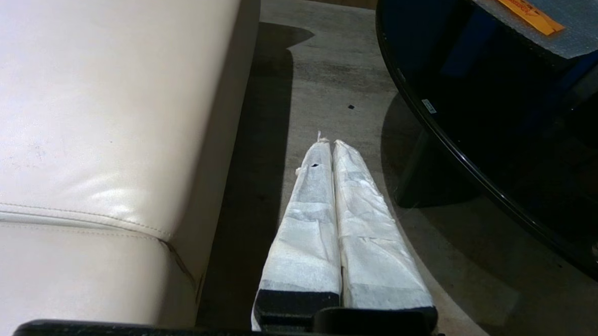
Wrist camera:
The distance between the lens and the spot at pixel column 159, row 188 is 336 mm.
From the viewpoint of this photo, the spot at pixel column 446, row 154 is 408 mm away.
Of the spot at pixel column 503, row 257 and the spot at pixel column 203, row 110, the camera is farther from the spot at pixel column 503, row 257.
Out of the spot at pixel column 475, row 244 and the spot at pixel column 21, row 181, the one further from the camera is the spot at pixel column 475, row 244.
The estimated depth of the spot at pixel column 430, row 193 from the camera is 756 mm.
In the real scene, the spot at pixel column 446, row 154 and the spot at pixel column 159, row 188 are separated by 336 mm, point to point.
